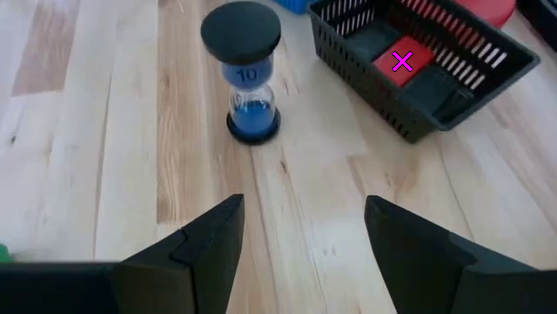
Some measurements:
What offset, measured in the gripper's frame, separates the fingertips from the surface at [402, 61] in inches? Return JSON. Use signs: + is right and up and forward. {"right_in": 4, "up_in": 2, "forward_in": 7}
